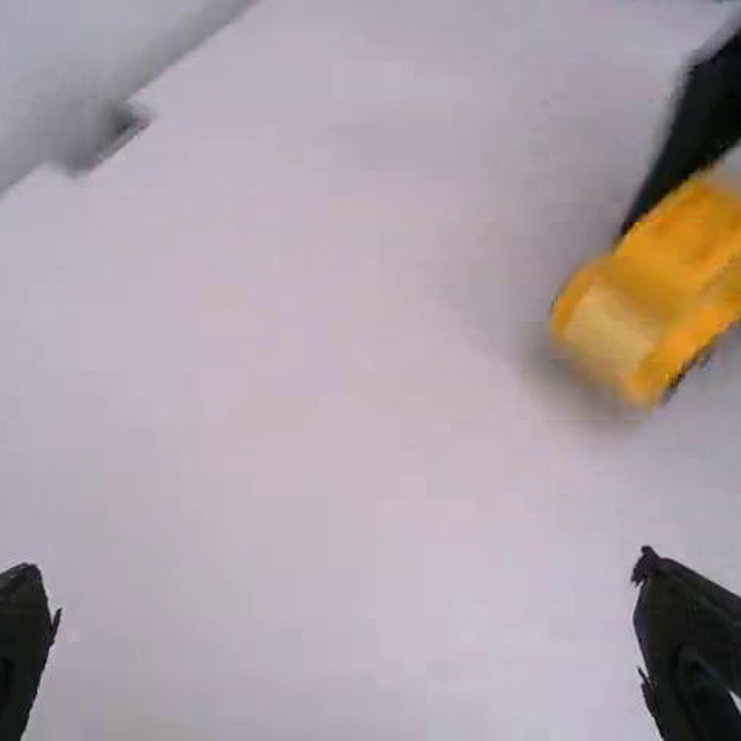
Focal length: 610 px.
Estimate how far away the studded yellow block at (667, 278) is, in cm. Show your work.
Physical span ~ 4.9 cm
Opposite edges: (626, 236), (721, 333)
Span in the image = sqrt((721 - 626)**2 + (333 - 236)**2) = 136 px
Distance = focal length * physical span / span in the image = 610 * 4.9 / 136 = 22.0 cm
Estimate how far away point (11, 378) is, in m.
0.29
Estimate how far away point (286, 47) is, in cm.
43.2
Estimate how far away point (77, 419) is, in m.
0.27
